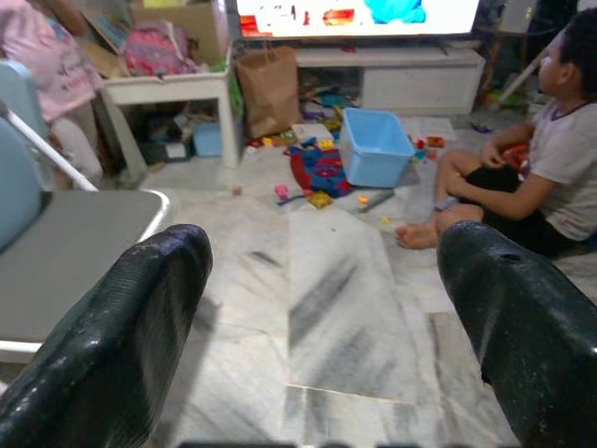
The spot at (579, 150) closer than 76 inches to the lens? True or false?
true
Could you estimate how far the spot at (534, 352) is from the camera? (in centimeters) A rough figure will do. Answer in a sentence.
The range from the camera to the spot at (534, 352) is 7 centimeters.
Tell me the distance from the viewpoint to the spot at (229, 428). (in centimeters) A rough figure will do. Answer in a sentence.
Seen from the camera, the spot at (229, 428) lies at a depth of 84 centimeters.
